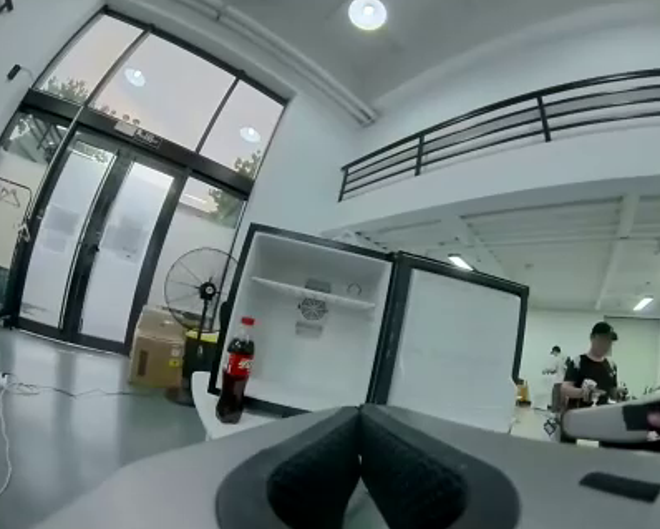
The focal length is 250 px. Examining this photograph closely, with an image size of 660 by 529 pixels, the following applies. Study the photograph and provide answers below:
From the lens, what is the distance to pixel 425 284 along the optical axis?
60.9 centimetres

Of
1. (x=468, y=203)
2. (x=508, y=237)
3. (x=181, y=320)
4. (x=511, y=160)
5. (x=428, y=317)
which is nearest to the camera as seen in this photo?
(x=428, y=317)

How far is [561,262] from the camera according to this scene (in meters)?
3.007

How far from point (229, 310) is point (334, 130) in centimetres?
453.2

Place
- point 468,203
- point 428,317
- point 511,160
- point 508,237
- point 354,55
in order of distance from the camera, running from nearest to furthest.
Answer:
1. point 428,317
2. point 511,160
3. point 468,203
4. point 508,237
5. point 354,55

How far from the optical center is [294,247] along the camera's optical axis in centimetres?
70.7

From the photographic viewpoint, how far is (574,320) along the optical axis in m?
3.912

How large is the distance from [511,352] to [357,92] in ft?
16.307

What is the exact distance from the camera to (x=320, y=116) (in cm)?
417.8

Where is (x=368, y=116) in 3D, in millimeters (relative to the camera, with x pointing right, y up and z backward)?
(700, 2887, -4507)

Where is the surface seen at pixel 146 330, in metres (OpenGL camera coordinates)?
(-1.891, -0.636, -2.245)

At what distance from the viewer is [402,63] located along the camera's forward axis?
3665mm

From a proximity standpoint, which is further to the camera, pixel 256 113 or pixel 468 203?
pixel 256 113

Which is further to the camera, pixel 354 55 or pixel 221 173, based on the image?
pixel 354 55

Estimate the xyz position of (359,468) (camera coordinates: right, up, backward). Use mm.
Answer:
(11, -89, -89)

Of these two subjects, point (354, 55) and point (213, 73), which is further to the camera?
point (354, 55)

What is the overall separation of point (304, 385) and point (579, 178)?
8.087 feet

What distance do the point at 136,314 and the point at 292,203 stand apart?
2.623m

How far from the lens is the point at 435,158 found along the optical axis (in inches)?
115.73

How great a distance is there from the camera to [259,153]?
3.798 metres

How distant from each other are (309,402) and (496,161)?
2658 millimetres

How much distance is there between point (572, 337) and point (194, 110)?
7.850 metres

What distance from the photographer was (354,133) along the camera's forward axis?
462.2 centimetres
